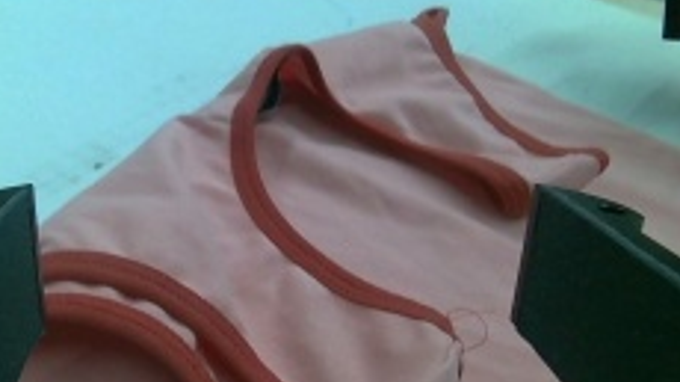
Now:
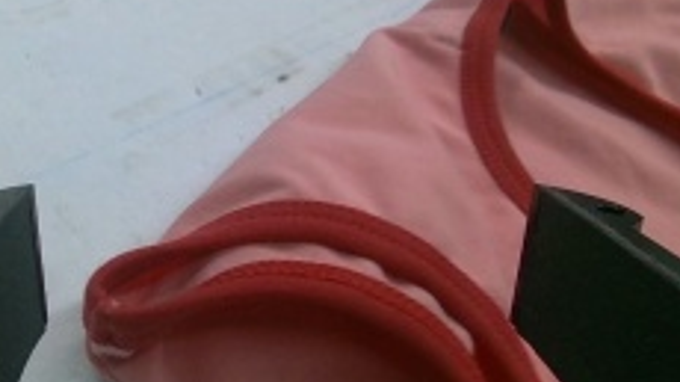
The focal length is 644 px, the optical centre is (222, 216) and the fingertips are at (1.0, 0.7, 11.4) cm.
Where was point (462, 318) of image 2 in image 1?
[189, 323]
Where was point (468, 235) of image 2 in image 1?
[200, 262]
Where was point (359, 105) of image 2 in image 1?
[133, 178]
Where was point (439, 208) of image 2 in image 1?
[175, 245]
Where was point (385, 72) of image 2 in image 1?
[161, 150]
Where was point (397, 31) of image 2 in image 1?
[188, 116]
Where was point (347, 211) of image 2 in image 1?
[91, 254]
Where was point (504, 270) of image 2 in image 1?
[238, 285]
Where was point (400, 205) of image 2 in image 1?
[140, 246]
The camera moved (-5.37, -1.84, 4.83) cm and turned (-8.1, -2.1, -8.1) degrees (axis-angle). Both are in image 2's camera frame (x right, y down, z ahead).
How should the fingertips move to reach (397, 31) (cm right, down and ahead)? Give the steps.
In image 1: (188, 116)
Lens distortion: small
With the camera's turn undone = (188, 116) rotated by (8.1, 2.1, 8.1) degrees = (232, 18)
Disparity in x = 232 − 397 = -165 px
Pixels from centre = 232 − 222 = 10 px
Depth = (focal length × move right − pixels from centre × move ahead) / disparity = (644 × (-5.37) − 10 × 4.83) / (-165) = (-3458.28 − 48.3) / (-165) = -3506.58 / (-165) = 21.3 cm
Right of the camera = (x − centre x) × depth / focal length = (397 − 222) × 21.3 / 644 = 5.8 cm
Down from the camera = (y − centre y) × depth / focal length = (31 − 216) × 21.3 / 644 = -6.1 cm
From the fingertips = (right, down, depth) − fingertips = (5.8, -6.1, 21.3) − (1.0, 0.7, 11.4) = (4.8, -6.8, 9.9) cm
Between the fingers? no
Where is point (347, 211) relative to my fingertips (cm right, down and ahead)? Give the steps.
In image 1: (91, 254)
Lens distortion: small
With the camera's turn undone = (91, 254) rotated by (8.1, 2.1, 8.1) degrees = (117, 146)
Disparity in x = 117 − 347 = -230 px
Pixels from centre = 117 − 222 = -105 px
Depth = (focal length × move right − pixels from centre × move ahead) / disparity = (644 × (-5.37) − (-105) × 4.83) / (-230) = (-3458.28 − (-507.15)) / (-230) = -2951.13 / (-230) = 12.8 cm
Right of the camera = (x − centre x) × depth / focal length = (347 − 222) × 12.8 / 644 = 2.5 cm
Down from the camera = (y − centre y) × depth / focal length = (211 − 216) × 12.8 / 644 = -0.1 cm
From the fingertips = (right, down, depth) − fingertips = (2.5, -0.1, 12.8) − (1.0, 0.7, 11.4) = (1.5, -0.8, 1.4) cm
Between the fingers? no
